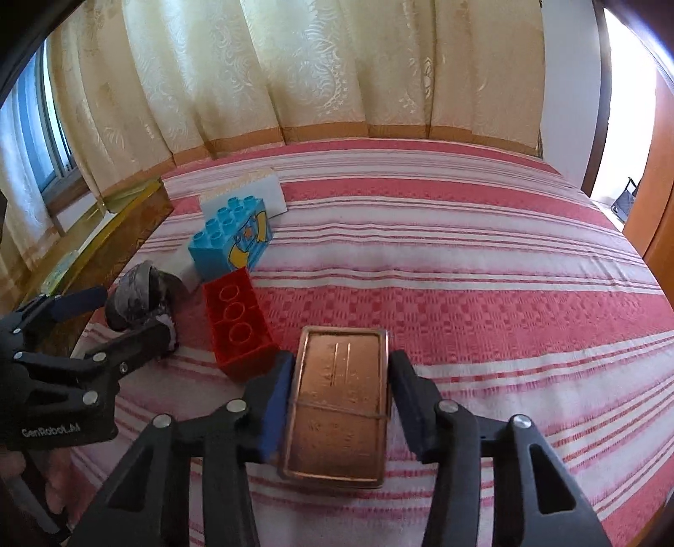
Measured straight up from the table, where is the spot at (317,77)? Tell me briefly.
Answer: The spot at (317,77) is 0.123 m above the table.
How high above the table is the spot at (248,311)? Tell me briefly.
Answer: The spot at (248,311) is 0.020 m above the table.
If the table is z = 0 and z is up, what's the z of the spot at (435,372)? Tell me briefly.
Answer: Relative to the table, the height of the spot at (435,372) is 0.000 m.
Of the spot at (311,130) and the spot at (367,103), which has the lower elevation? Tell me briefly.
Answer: Of the spot at (311,130) and the spot at (367,103), the spot at (311,130) is lower.
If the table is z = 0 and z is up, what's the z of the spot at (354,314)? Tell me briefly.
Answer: Relative to the table, the height of the spot at (354,314) is 0.000 m.
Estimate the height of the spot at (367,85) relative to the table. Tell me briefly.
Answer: The spot at (367,85) is 0.102 m above the table.
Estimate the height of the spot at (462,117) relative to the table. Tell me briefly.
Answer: The spot at (462,117) is 0.054 m above the table.
